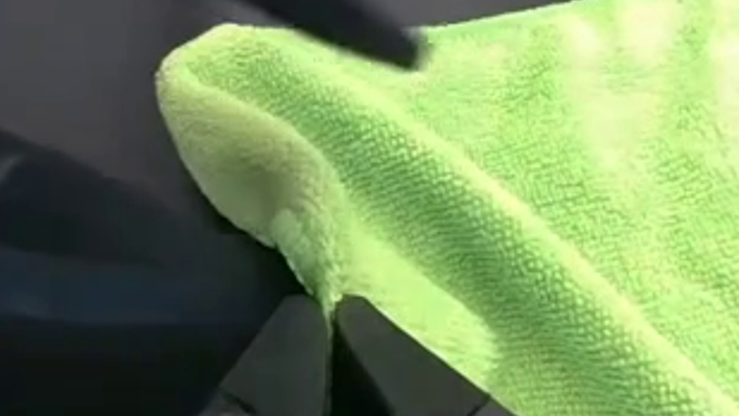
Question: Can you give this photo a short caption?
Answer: Gripper pinching a bright green cloth

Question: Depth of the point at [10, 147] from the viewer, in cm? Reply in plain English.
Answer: It's about 13.1 centimeters away.

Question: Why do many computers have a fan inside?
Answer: A fan moves air over the hot parts to keep them from overheating.

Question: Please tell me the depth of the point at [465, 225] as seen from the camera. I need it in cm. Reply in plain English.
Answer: I'd say 18.1 centimeters.

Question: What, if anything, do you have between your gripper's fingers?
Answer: My gripper is pinching the edge of a green cloth.

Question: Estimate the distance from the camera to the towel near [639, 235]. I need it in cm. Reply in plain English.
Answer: The depth is 19.9 centimeters.

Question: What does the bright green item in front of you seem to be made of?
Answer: It seems to be made of a soft, textured fabric like microfiber or terry cloth.

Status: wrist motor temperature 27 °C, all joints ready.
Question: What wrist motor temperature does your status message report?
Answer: 27 °C

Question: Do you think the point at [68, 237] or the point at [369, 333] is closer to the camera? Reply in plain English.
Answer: The point at [369, 333] is closest.

